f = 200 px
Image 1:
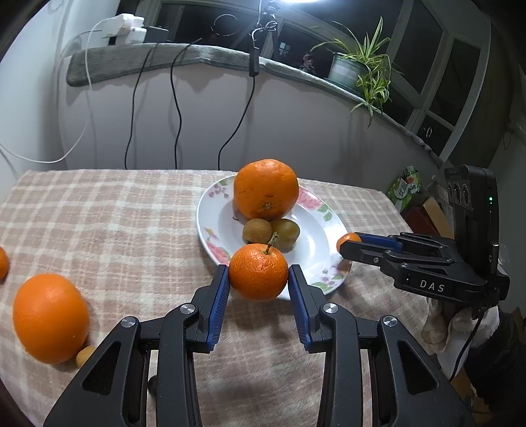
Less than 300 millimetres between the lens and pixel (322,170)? nope
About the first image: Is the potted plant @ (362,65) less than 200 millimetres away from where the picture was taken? nope
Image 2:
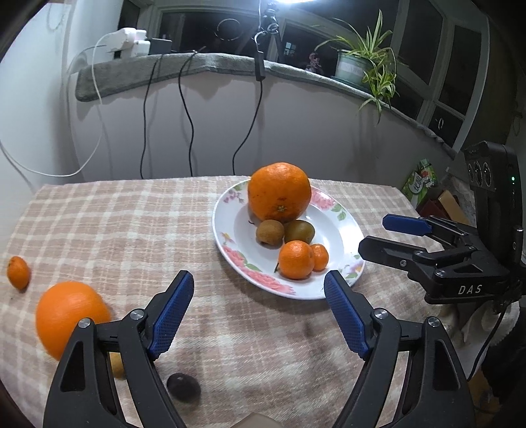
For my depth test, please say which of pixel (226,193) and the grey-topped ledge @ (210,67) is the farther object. the grey-topped ledge @ (210,67)
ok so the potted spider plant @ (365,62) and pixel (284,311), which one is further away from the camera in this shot the potted spider plant @ (365,62)
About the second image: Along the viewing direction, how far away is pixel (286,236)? 221 millimetres
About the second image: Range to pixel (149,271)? 178 millimetres
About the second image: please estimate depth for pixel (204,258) 204 millimetres
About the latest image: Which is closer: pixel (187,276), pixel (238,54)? pixel (187,276)
